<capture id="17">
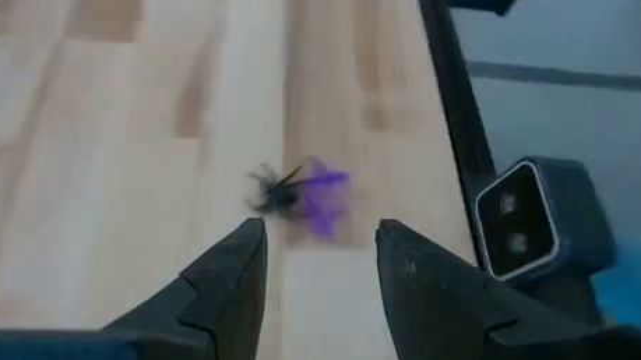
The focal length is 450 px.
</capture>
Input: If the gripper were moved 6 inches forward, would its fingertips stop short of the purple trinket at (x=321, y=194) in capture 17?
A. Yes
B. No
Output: B. No
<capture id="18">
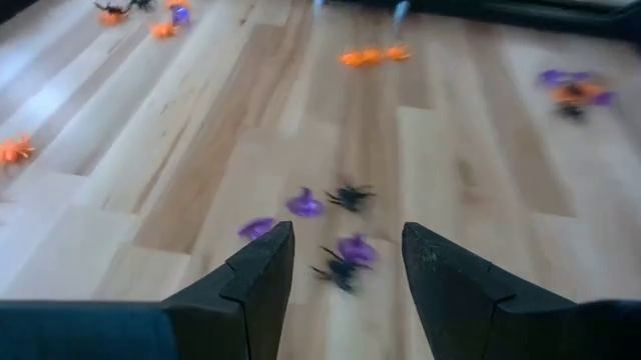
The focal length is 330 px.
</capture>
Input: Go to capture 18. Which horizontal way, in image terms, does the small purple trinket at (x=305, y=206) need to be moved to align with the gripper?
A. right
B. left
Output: A. right
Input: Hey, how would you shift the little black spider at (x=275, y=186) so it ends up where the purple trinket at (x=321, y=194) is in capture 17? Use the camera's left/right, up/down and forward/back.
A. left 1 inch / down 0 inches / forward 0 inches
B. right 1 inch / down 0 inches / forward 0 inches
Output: B. right 1 inch / down 0 inches / forward 0 inches
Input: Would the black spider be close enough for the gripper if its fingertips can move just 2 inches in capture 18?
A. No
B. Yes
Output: A. No
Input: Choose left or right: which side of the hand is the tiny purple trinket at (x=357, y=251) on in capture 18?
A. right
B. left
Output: A. right
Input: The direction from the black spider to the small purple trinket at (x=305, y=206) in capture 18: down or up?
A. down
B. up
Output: B. up
